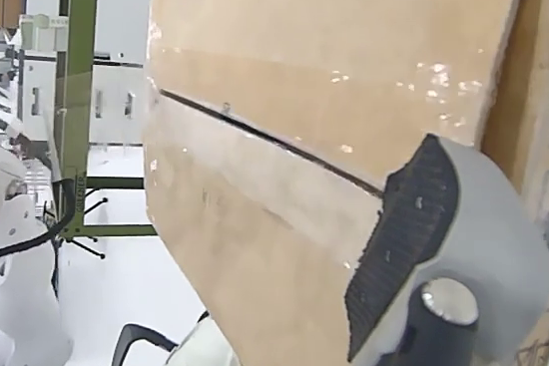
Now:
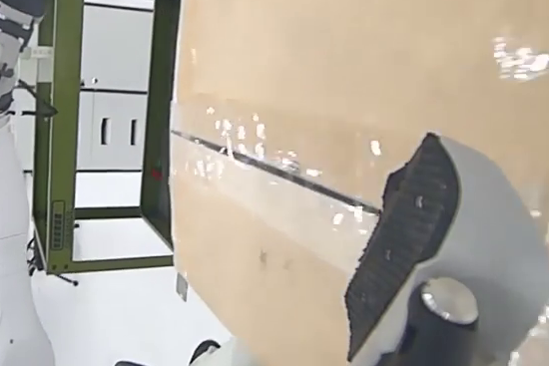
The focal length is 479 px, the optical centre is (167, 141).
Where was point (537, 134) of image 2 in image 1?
[404, 54]
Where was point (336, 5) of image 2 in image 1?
out of view
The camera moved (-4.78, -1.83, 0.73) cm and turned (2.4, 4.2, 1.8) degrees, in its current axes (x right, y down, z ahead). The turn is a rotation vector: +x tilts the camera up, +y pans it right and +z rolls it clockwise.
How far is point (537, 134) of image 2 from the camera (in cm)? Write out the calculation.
In image 1: (404, 54)
Lens distortion: too large to triangulate
Depth ≈ 12.6 cm
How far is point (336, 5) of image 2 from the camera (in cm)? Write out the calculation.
In image 1: out of view, so can't triangulate
Depth ≈ 20.4 cm
